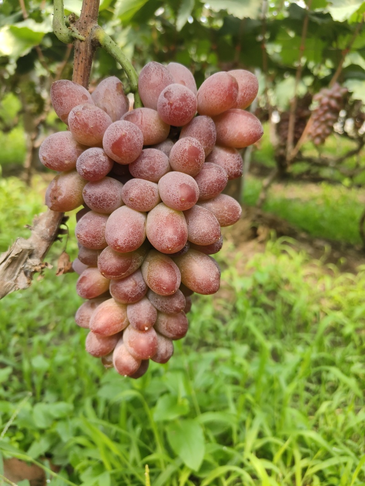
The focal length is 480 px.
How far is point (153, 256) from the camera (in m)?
0.34
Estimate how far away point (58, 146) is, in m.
0.32
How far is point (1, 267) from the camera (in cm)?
33.4
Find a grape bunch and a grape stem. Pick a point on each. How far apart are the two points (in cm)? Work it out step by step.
Grape bunch: at (146, 201), depth: about 32.2 cm
Grape stem: at (120, 59), depth: about 32.5 cm
Difference across the image: about 9.9 cm
Depth difference = 32.5 - 32.2 = 0.3 cm
Straight-line distance = sqrt(difference across the image^2 + depth difference^2) = sqrt(9.9^2 + 0.3^2) = 9.9 cm
